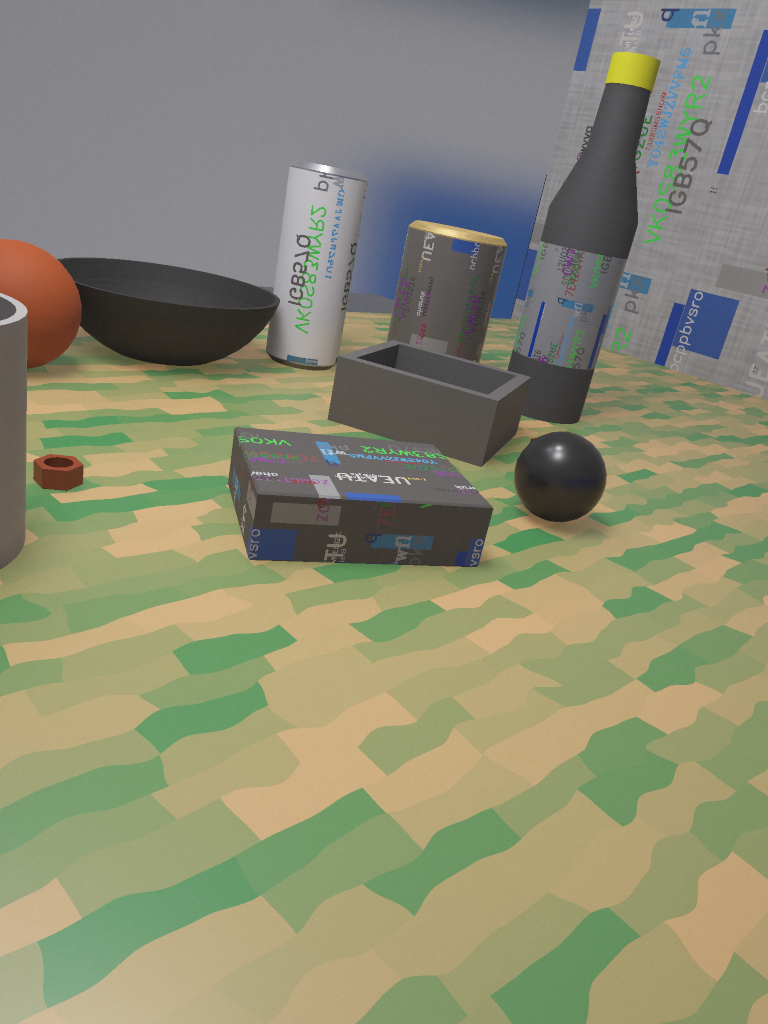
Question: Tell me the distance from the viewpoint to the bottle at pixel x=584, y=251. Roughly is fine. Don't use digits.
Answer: fifty centimetres

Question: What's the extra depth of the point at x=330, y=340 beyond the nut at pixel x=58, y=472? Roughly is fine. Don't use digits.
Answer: twenty-five centimetres

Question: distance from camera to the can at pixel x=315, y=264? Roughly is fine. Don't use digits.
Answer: fifty-two centimetres

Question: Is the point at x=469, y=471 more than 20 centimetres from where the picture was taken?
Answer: yes

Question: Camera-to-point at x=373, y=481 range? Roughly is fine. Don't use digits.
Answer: thirty centimetres

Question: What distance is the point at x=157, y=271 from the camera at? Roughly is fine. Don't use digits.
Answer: fifty-seven centimetres

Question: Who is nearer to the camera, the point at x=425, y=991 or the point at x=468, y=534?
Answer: the point at x=425, y=991

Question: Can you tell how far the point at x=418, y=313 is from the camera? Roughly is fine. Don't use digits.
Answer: fifty-seven centimetres

